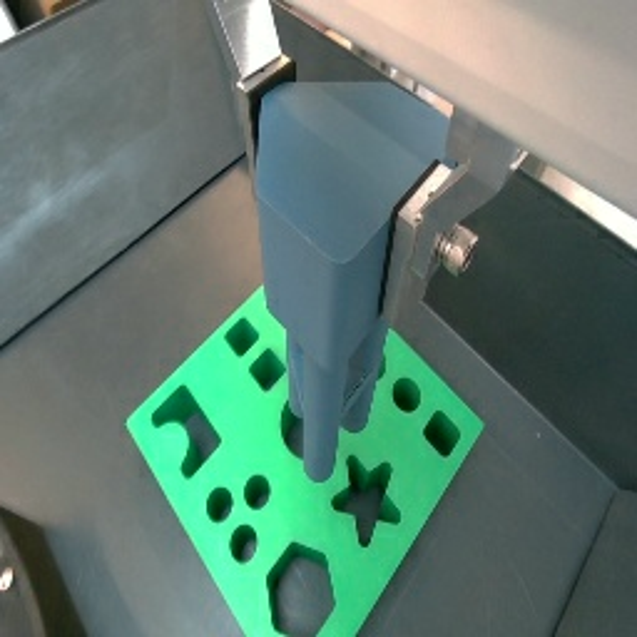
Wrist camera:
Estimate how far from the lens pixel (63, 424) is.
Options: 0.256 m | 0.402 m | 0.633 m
0.402 m

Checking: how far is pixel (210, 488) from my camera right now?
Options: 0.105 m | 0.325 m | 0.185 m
0.325 m

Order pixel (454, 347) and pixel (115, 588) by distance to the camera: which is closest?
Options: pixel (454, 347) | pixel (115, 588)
pixel (115, 588)

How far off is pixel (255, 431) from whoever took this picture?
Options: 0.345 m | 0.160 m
0.345 m

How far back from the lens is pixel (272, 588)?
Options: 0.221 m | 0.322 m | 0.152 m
0.322 m

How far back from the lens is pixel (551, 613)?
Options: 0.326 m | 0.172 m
0.326 m

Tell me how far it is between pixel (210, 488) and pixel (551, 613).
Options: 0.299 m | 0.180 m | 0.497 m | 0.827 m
0.299 m

